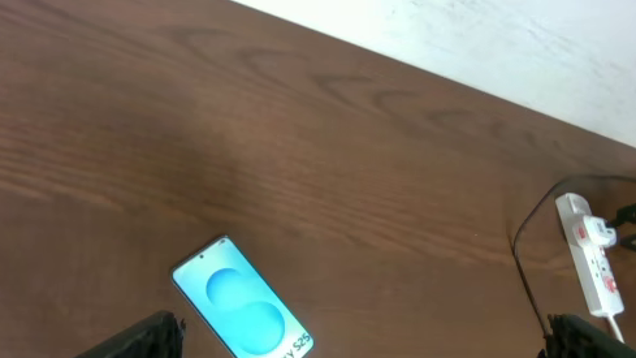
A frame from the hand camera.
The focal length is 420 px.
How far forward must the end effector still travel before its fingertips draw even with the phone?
23.5 cm
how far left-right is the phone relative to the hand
left by 10.5 cm
